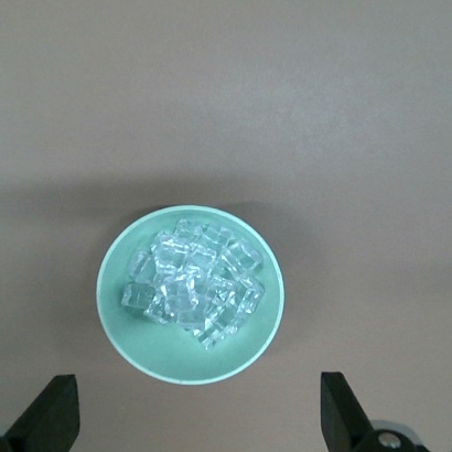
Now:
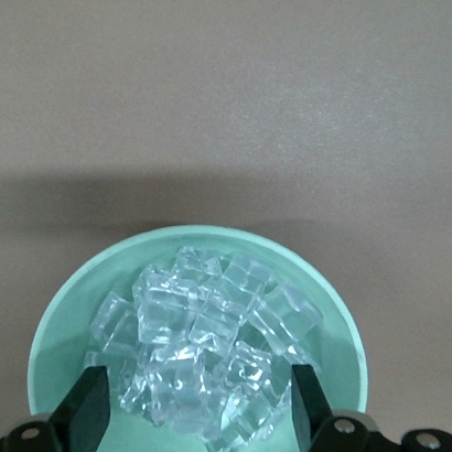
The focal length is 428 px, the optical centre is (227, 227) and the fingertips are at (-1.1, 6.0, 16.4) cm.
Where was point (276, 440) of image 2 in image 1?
[240, 336]
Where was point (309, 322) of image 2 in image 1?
[255, 262]
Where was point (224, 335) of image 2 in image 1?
[204, 268]
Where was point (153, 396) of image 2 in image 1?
[165, 302]
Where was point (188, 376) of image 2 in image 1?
[185, 291]
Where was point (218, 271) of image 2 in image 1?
[201, 232]
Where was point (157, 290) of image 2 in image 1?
[165, 243]
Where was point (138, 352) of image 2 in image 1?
[156, 281]
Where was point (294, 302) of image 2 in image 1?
[247, 251]
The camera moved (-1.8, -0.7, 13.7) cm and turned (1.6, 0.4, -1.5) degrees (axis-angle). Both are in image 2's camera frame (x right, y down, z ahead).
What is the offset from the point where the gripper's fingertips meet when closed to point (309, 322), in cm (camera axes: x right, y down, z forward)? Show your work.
Match in image 1: (255, 262)
Lens distortion: small
Without the rotation = (255, 262) rotated by (-1.6, -0.4, 1.5) degrees = (251, 275)
Shift in x = 251 − 309 = -58 px
Pixels from centre = 251 − 227 = 24 px
Depth = (focal length × move right − pixels from centre × move ahead) ÷ shift = (428 × (-1.8) − 24 × 13.7) ÷ (-58) = (-770.4 − 328.8) ÷ (-58) = -1099.2 ÷ (-58) = 19.0 cm
Right of the camera = (x − centre x) × depth ÷ focal length = (309 − 227) × 19.0 ÷ 428 = 3.6 cm
Down from the camera = (y − centre y) × depth ÷ focal length = (322 − 227) × 19.0 ÷ 428 = 4.2 cm
Offset = (right, down, depth) − fingertips = (3.6, 4.2, 19.0) − (-1.1, 6.0, 16.4) = (4.7, -1.8, 2.6) cm
Would closing now pinch that exact spot? no
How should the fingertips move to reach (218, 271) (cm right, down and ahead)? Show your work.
Match in image 1: (201, 232)
Lens distortion: small
Without the rotation = (201, 232) rotated by (-1.6, -0.4, 1.5) degrees = (198, 243)
Shift in y = 243 − 271 = -28 px
Pixels from centre = 243 − 227 = 16 px
Depth = (focal length × move down − pixels from centre × move ahead) ÷ shift = (428 × (-0.7) − 16 × 13.7) ÷ (-28) = (-299.6 − 219.2) ÷ (-28) = -518.8 ÷ (-28) = 18.5 cm
Right of the camera = (x − centre x) × depth ÷ focal length = (218 − 227) × 18.5 ÷ 428 = -0.4 cm
Down from the camera = (y − centre y) × depth ÷ focal length = (271 − 227) × 18.5 ÷ 428 = 1.9 cm
Offset = (right, down, depth) − fingertips = (-0.4, 1.9, 18.5) − (-1.1, 6.0, 16.4) = (0.7, -4.1, 2.1) cm
Would closing now pinch that exact spot? no
